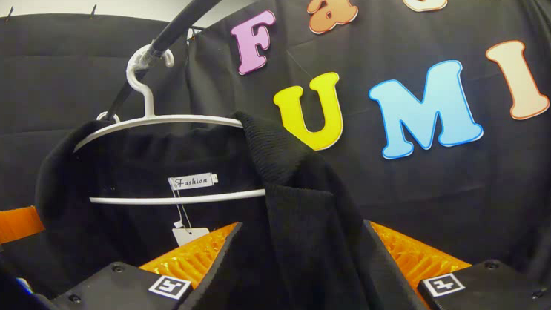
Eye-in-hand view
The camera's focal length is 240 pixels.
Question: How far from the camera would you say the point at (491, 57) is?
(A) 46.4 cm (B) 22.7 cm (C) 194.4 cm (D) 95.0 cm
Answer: A

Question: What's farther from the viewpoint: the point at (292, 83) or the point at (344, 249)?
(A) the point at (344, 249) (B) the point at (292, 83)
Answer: B

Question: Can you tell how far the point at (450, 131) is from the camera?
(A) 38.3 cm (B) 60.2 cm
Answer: B

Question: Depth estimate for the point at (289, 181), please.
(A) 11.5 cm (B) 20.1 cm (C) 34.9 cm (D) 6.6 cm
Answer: B

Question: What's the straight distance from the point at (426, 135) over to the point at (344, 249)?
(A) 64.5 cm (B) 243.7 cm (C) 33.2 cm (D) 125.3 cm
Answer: A

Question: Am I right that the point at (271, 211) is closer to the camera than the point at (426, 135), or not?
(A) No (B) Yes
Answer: B

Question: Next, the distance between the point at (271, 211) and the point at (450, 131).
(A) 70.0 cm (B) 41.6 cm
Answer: A

